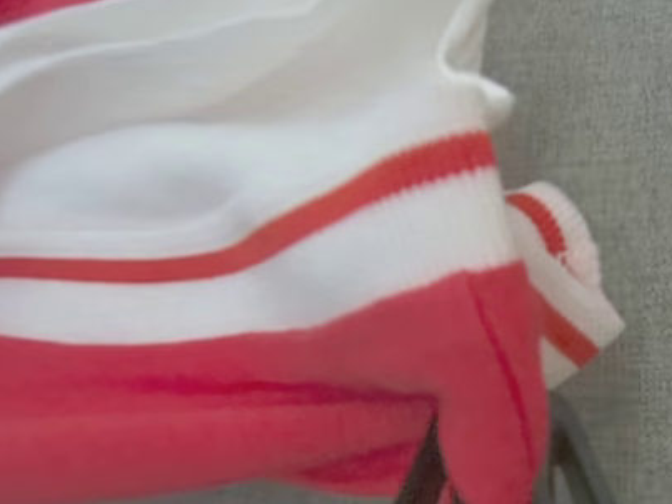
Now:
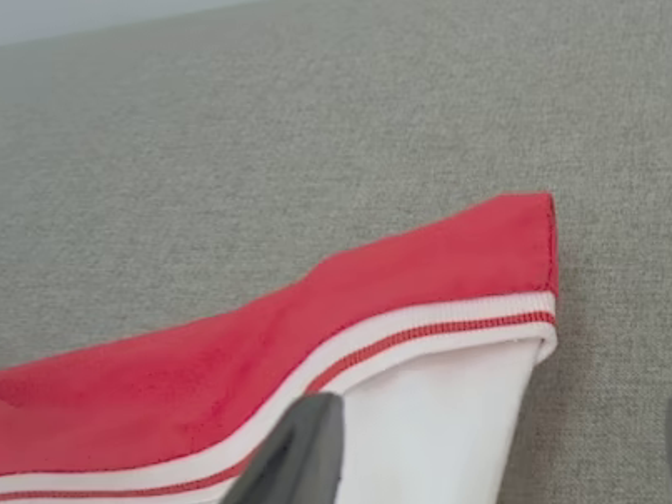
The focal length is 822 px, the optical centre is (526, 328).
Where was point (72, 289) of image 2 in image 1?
out of view
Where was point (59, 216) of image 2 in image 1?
out of view
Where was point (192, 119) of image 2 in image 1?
out of view
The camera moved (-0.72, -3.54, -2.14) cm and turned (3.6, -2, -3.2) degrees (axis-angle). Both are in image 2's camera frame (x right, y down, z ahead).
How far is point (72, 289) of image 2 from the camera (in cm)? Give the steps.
Match in image 1: out of view, so can't triangulate
Estimated depth ~ 26.2 cm
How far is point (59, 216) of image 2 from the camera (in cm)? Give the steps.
Match in image 1: out of view, so can't triangulate
Estimated depth ~ 29.1 cm
